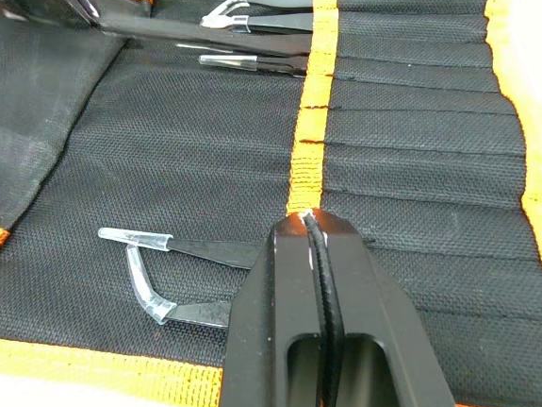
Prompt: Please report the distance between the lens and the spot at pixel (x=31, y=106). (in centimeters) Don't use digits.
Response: fourteen centimetres

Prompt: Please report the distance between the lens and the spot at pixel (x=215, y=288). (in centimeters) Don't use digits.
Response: ten centimetres

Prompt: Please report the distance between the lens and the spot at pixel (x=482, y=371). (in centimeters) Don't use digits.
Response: eight centimetres

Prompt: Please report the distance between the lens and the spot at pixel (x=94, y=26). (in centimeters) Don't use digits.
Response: fifteen centimetres

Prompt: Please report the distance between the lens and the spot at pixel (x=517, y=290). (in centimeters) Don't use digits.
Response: nine centimetres

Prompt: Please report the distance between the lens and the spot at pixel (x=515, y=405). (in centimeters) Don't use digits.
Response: eight centimetres

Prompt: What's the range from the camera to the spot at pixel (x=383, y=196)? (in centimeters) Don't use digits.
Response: eleven centimetres

